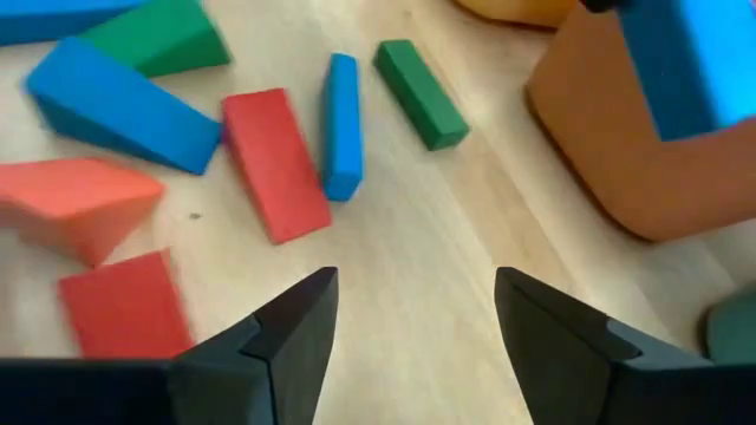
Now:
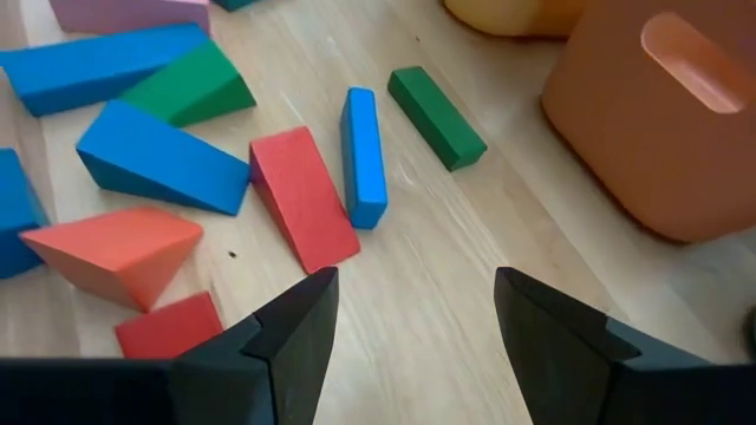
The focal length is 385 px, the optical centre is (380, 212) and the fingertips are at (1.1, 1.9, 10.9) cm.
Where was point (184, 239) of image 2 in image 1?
[143, 195]
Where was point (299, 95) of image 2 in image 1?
[279, 55]
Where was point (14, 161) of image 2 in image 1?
out of view
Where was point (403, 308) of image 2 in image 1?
[372, 285]
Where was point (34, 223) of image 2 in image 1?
out of view
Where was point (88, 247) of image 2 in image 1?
[32, 193]
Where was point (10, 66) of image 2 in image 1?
out of view
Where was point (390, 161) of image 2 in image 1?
[370, 134]
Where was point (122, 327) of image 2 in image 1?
[66, 282]
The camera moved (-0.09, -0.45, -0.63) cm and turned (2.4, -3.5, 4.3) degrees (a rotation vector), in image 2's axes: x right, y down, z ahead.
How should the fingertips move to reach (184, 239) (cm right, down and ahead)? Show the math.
In image 1: (143, 195)
Lens distortion: small
Without the rotation = (143, 195) rotated by (-2.4, 3.5, -4.3) degrees = (174, 228)
Parallax in y = 228 - 239 = -11 px
Pixels from centre = 228 - 212 = 16 px
Depth = (focal length · move down - pixels from centre · move ahead) / parallax = (385 · (-0.45) - 16 · (-0.63)) / (-11) = (-173.25 - (-10.08)) / (-11) = -163.17 / (-11) = 14.8 cm
Right of the camera = (x - centre x) · depth / focal length = (184 - 380) · 14.8 / 385 = -7.5 cm
Down from the camera = (y - centre y) · depth / focal length = (239 - 212) · 14.8 / 385 = 1.0 cm
Offset = (right, down, depth) - fingertips = (-7.5, 1.0, 14.8) - (1.1, 1.9, 10.9) = (-8.6, -0.9, 3.9) cm
If I closed now, would that point be between the fingertips? no
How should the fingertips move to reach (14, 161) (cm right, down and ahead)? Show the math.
In image 1: out of view, so can't triangulate
Depth by eye ≈ 15.3 cm
Right of the camera ≈ -14.8 cm
Down from the camera ≈ -2.1 cm
Offset = (right, down, depth) - fingertips = (-14.8, -2.1, 15.3) - (1.1, 1.9, 10.9) = (-15.9, -4.0, 4.4) cm
If I closed now, would that point be between the fingertips? no
